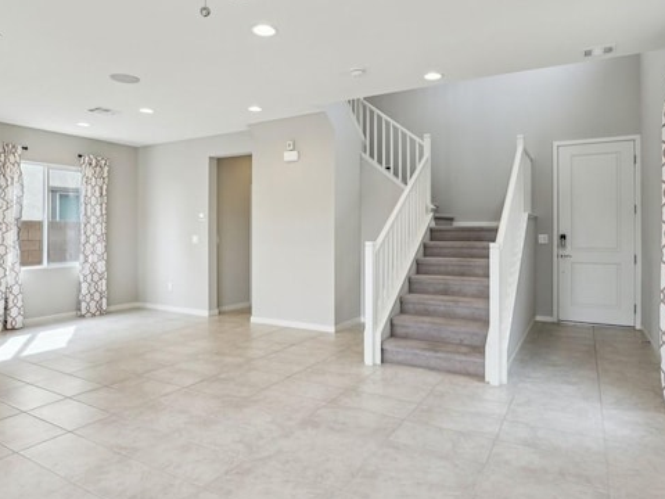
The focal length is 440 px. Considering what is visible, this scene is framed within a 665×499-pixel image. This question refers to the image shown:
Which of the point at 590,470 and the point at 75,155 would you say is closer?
the point at 590,470

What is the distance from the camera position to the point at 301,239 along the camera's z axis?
5.90m

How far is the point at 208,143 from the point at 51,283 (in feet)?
10.1

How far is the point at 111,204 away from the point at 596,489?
24.4 ft

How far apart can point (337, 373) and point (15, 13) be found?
3603mm

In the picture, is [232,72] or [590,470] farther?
[232,72]

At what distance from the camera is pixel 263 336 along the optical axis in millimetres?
5574

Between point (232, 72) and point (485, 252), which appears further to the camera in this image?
point (485, 252)

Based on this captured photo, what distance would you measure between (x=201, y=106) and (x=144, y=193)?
3112 mm

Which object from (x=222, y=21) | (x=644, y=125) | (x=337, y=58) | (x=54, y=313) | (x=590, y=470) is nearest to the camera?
(x=590, y=470)

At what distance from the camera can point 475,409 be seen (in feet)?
10.5

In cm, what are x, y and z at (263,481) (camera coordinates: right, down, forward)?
(-35, 120, 236)

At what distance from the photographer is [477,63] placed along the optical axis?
3755mm

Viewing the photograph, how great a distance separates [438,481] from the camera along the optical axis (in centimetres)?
232

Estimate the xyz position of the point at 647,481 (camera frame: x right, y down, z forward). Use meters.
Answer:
(1.63, 1.20, 2.26)

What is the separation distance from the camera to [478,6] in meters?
2.76

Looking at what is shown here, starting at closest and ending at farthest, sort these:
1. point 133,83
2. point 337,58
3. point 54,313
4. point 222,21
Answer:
point 222,21 → point 337,58 → point 133,83 → point 54,313

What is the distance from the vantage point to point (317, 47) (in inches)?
136

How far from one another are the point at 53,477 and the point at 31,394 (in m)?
1.58

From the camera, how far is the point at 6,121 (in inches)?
236

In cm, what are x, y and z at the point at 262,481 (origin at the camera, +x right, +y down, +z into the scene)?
(-36, 120, 236)

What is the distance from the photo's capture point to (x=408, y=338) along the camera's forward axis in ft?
14.8

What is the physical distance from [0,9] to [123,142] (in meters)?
4.67
